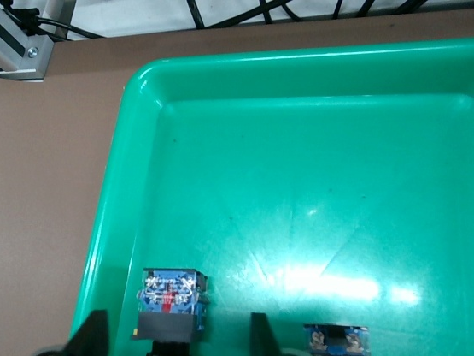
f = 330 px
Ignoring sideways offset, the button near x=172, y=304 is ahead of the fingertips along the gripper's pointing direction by 0.021 m.
